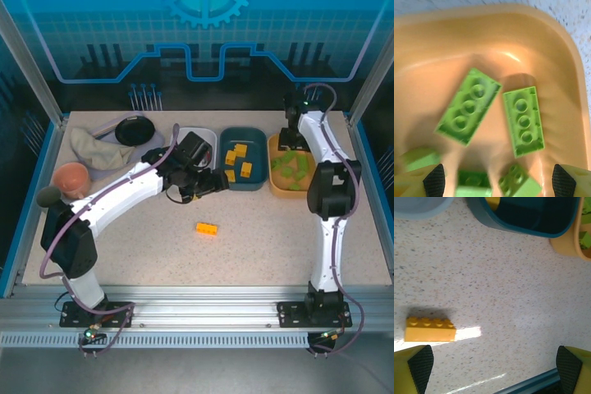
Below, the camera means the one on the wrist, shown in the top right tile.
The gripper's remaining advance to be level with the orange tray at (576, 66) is 2 in.
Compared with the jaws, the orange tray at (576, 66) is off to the right.
